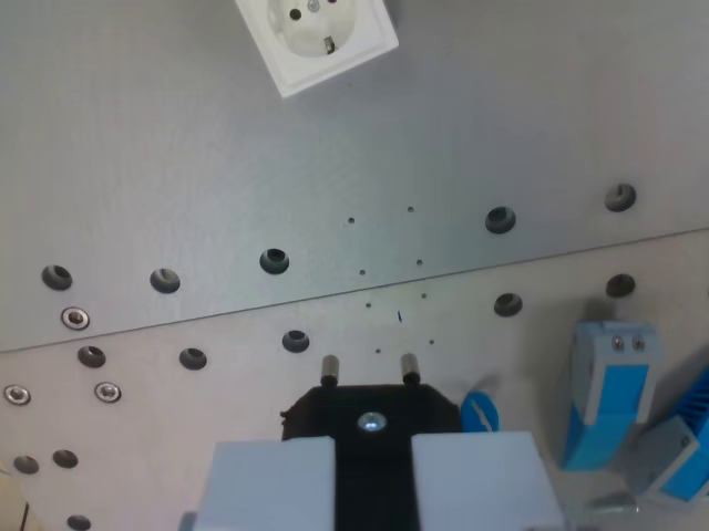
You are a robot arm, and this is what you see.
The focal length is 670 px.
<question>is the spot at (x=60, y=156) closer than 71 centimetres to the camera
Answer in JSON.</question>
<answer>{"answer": true}</answer>
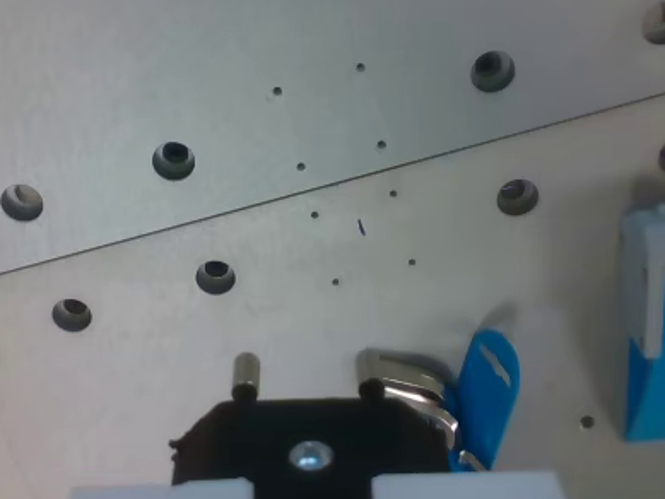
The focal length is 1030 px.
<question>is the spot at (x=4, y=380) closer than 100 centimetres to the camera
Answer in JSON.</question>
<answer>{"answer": true}</answer>
